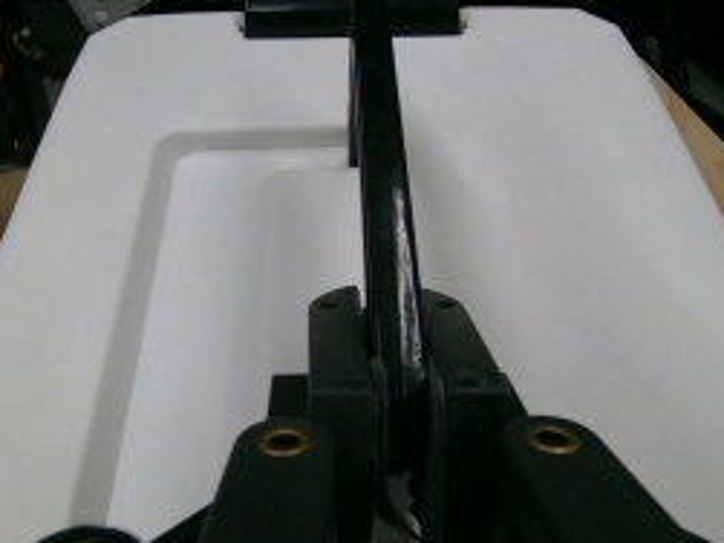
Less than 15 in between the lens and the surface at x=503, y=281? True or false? true
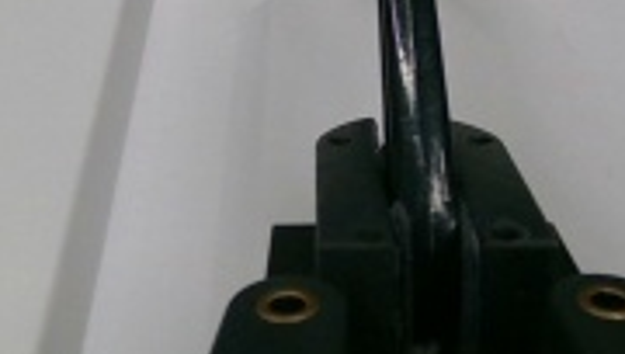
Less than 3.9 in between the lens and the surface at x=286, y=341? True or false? true
